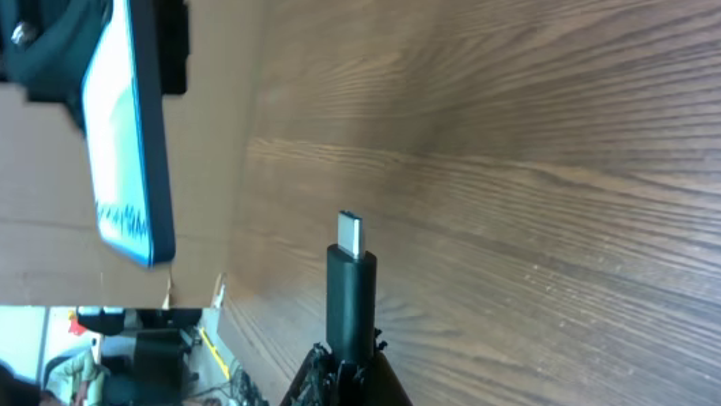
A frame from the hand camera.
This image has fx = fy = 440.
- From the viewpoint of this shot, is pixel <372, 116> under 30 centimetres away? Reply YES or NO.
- NO.
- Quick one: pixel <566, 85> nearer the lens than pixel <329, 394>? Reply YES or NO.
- NO.
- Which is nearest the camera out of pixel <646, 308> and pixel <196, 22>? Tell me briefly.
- pixel <646, 308>
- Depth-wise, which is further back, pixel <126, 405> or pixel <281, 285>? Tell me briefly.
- pixel <126, 405>
